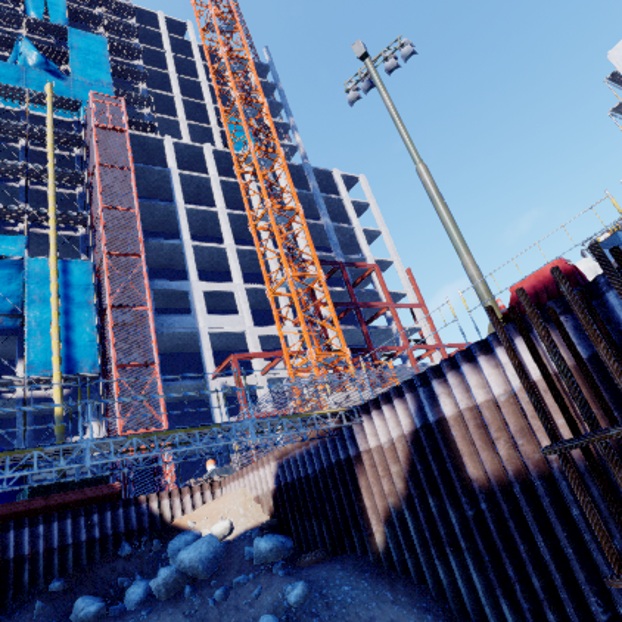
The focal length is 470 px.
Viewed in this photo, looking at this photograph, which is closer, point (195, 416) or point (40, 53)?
point (195, 416)

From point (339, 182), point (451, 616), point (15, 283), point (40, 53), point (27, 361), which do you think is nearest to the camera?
point (451, 616)

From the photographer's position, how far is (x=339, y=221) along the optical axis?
186 ft

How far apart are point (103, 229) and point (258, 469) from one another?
76.6ft

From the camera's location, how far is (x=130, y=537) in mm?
19572

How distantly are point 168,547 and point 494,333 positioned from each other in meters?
14.2

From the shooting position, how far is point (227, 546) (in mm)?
17557

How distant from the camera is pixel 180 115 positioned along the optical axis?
5070 centimetres

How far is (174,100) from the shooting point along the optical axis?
52.8m

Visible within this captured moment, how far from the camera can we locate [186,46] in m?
59.5

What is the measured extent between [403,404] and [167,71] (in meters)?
54.9

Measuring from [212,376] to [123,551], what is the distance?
15.4m

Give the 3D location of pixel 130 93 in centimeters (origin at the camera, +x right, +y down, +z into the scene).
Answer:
(-1880, -2257, 4611)

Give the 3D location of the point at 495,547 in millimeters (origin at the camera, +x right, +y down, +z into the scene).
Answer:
(3981, 5136, 11070)

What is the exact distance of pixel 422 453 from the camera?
12692mm

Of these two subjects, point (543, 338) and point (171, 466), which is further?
point (171, 466)

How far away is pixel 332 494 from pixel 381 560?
235 centimetres

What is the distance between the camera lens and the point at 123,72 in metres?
48.0

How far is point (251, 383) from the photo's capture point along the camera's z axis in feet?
115

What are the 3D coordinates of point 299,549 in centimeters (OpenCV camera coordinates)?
(-48, 830, 1716)

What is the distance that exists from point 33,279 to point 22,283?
0.75 m

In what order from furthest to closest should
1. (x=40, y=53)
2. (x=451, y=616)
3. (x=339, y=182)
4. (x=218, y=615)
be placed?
(x=339, y=182) → (x=40, y=53) → (x=218, y=615) → (x=451, y=616)

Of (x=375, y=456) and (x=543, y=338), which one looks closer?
(x=543, y=338)
